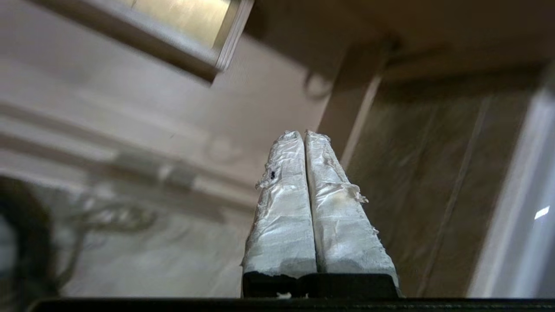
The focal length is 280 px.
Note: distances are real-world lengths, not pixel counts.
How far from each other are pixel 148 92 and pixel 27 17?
0.588ft

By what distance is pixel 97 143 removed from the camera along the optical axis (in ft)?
1.506

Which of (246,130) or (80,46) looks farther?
(246,130)

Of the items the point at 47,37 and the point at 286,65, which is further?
the point at 286,65

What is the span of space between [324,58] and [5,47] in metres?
0.516

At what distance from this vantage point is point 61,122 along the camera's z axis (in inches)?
16.99

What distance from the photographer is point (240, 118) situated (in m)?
0.559

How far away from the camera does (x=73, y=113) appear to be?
1.431ft

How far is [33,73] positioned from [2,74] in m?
0.033

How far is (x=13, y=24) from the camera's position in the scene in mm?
388

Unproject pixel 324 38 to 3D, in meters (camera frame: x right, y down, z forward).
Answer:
(0.088, -0.237, 0.557)

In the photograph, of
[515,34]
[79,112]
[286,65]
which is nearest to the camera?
[515,34]

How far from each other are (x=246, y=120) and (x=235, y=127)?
2.6 centimetres

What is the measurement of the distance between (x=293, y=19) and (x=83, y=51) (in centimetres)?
35.8

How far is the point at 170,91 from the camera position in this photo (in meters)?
0.497

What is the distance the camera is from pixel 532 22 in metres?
0.321

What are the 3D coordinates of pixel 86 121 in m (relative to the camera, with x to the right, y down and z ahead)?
(-0.313, -0.059, 0.446)

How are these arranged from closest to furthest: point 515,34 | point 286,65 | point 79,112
1. point 515,34
2. point 79,112
3. point 286,65

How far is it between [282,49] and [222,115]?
17.7 centimetres

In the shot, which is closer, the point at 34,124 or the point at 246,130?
the point at 34,124

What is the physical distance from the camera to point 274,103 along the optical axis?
0.579 m

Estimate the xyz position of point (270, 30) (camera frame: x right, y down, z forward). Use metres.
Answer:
(-0.020, -0.247, 0.541)

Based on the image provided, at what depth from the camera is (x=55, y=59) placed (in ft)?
1.362
